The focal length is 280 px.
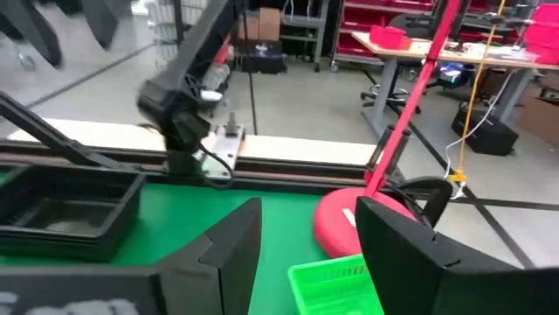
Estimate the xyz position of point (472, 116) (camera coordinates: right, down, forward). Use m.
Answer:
(1.594, -0.358, 2.329)

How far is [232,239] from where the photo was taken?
0.231ft

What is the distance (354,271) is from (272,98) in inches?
102.03

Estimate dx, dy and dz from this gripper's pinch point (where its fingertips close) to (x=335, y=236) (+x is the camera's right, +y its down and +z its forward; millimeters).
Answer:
(57, 74, 234)

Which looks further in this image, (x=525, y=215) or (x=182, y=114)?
(x=525, y=215)

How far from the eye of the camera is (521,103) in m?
2.60

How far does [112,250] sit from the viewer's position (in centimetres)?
31.6

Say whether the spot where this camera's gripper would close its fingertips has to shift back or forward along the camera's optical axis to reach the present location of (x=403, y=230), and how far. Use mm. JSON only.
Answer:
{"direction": "back", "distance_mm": 33}

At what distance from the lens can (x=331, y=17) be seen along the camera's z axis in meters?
3.39

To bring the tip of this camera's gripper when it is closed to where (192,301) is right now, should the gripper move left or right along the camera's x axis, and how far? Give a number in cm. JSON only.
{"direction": "left", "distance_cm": 2.4}

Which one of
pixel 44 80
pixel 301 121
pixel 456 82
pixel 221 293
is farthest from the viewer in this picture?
pixel 456 82

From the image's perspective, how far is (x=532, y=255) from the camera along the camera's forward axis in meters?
1.38

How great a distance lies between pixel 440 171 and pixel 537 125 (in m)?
1.36

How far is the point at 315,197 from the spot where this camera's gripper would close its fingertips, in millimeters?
332

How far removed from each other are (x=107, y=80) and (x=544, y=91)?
13.487 feet

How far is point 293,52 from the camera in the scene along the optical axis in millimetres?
3836

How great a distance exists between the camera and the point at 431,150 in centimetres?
214.3

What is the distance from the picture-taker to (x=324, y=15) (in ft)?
11.04

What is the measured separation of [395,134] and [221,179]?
25.1cm

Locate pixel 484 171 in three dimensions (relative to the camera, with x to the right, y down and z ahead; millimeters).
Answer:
(1426, 76, 1967)

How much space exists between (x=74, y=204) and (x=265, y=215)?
255 mm

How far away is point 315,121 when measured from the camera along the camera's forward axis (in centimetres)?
243.9

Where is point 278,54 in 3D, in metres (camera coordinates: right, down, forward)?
(-0.025, -1.271, 3.424)

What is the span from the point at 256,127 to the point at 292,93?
2.830ft

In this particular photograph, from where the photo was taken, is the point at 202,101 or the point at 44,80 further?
the point at 44,80

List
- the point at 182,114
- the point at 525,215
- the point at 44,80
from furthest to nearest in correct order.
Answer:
the point at 44,80 > the point at 525,215 > the point at 182,114

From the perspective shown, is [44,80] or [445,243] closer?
[445,243]
